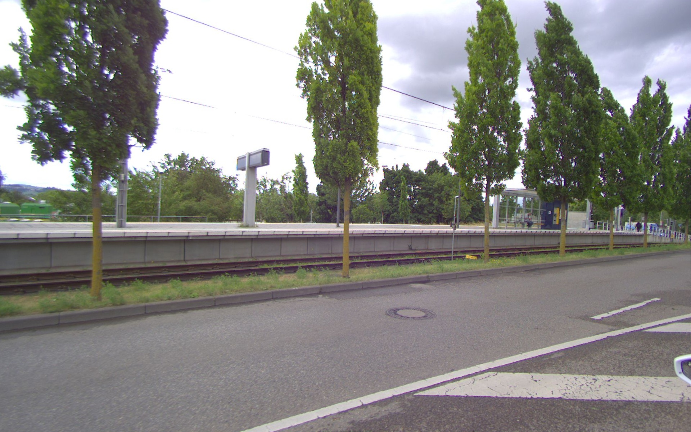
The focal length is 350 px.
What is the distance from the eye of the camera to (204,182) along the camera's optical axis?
47.3m

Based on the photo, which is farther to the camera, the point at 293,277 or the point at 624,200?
the point at 624,200

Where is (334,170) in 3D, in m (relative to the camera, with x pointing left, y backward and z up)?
(0.36, -9.11, 1.20)

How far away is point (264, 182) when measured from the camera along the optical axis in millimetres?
29205

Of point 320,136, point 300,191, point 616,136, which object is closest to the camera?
point 320,136

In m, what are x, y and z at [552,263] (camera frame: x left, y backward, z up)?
(-7.01, -12.13, -1.46)

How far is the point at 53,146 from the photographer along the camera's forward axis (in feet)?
18.9

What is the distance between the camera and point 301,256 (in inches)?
528

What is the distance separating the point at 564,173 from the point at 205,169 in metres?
42.8

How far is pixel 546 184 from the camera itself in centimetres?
1514

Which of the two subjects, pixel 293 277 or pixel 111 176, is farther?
pixel 293 277

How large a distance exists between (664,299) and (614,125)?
14.5m

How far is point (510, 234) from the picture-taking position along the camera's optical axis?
77.4 feet

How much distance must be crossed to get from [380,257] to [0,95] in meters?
11.0

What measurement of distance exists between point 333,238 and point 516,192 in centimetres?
1857

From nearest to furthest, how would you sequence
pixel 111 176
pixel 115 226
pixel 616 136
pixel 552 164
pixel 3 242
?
pixel 111 176 < pixel 3 242 < pixel 115 226 < pixel 552 164 < pixel 616 136

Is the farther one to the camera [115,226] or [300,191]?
[300,191]

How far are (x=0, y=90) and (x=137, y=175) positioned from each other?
2178 cm

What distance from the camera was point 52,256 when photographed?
411 inches

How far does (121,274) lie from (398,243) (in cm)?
1203

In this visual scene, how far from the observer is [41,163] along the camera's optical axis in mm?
5851

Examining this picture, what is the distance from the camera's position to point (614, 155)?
58.6 ft

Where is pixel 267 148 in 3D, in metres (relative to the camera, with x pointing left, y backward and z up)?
(3.28, -14.40, 2.73)
